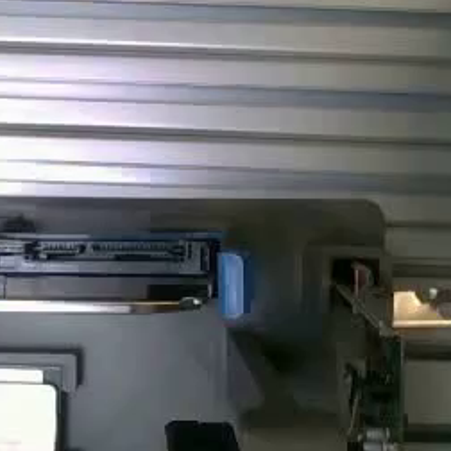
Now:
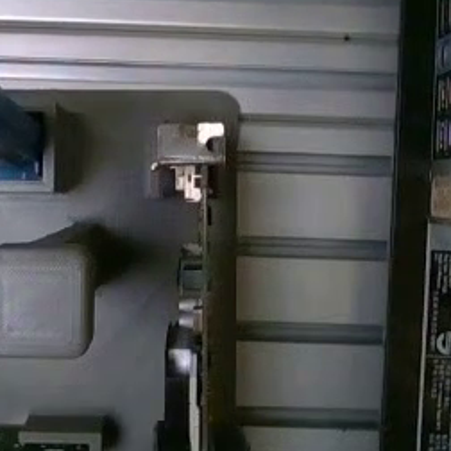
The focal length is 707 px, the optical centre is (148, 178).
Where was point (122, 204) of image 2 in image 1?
[274, 311]
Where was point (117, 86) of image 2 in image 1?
[263, 193]
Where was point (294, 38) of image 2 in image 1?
[435, 146]
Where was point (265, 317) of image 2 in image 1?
[409, 418]
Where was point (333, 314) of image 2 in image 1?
out of view
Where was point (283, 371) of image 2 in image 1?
out of view
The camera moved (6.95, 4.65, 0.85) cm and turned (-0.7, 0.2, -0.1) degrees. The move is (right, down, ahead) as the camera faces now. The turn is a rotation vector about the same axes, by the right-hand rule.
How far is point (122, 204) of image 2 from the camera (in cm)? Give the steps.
Match in image 1: (274, 311)
Lens distortion: small
Corrected for the turn = (274, 311) rotated by (0.7, -0.2, 0.1) degrees = (271, 302)
Disparity in x = 271 - 122 = 149 px
Pixels from centre = 271 - 148 = 123 px
Depth = (focal length * move right - pixels from centre * move ahead) / disparity = (707 * 6.95 - 123 * 0.85) / 149 = (4913.65 - 104.55) / 149 = 4809.1 / 149 = 32.3 cm
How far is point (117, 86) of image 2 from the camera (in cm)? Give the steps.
Match in image 1: (263, 193)
Lens distortion: small
Corrected for the turn = (263, 193) rotated by (0.7, -0.2, 0.1) degrees = (260, 185)
Disparity in x = 260 - 117 = 143 px
Pixels from centre = 260 - 148 = 112 px
Depth = (focal length * move right - pixels from centre * move ahead) / disparity = (707 * 6.95 - 112 * 0.85) / 143 = (4913.65 - 95.2) / 143 = 4818.45 / 143 = 33.7 cm
